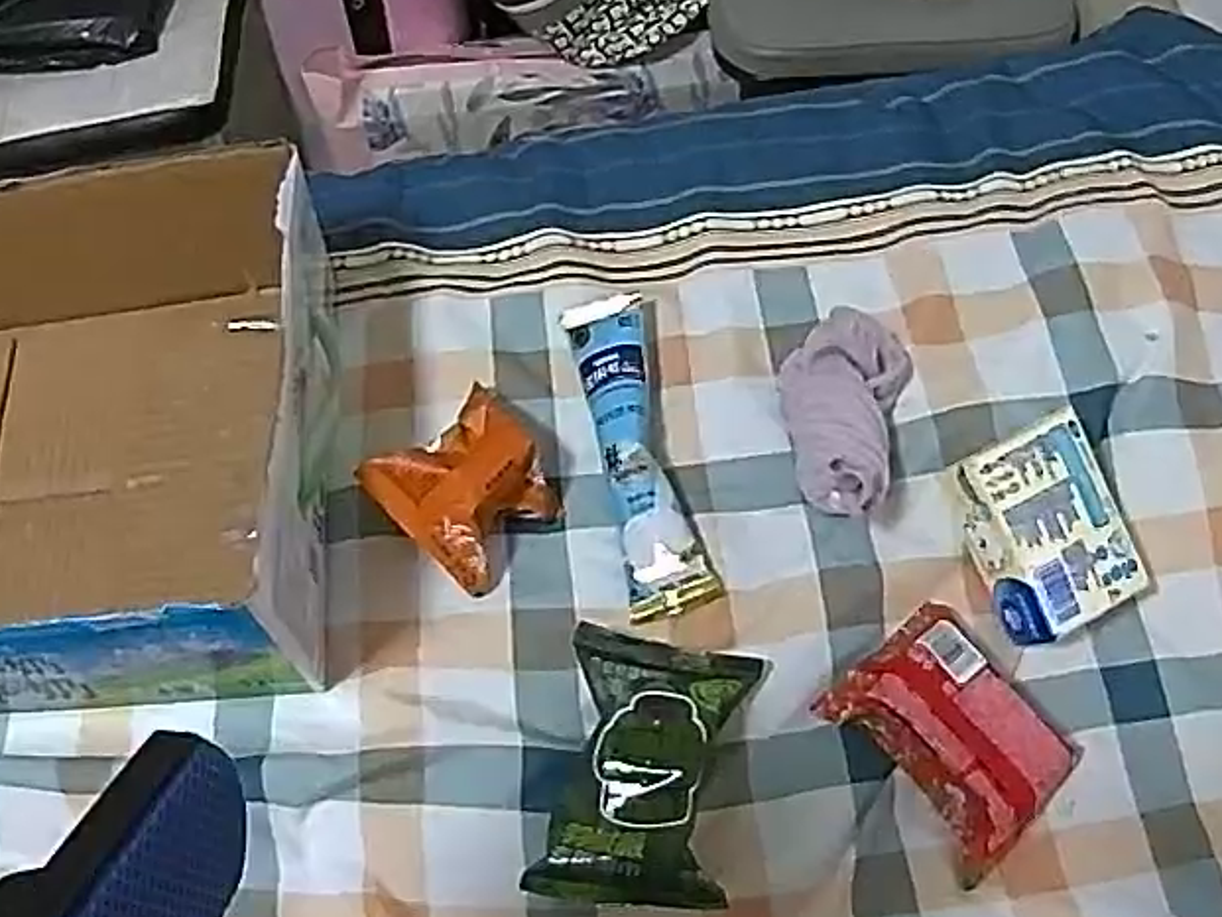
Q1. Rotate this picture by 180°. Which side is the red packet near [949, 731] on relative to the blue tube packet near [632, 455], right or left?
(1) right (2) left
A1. 2

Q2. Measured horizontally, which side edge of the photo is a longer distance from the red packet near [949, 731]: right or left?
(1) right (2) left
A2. 2

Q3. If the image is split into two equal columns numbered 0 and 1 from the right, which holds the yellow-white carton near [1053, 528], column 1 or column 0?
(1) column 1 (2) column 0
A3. 2

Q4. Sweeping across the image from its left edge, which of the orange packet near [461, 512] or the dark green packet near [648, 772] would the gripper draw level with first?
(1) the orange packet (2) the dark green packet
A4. 1

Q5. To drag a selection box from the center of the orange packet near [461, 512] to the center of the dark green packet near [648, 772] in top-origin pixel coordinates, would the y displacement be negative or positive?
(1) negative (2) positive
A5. 2

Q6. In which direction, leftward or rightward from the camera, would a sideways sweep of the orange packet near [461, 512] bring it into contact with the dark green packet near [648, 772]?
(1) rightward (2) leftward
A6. 1

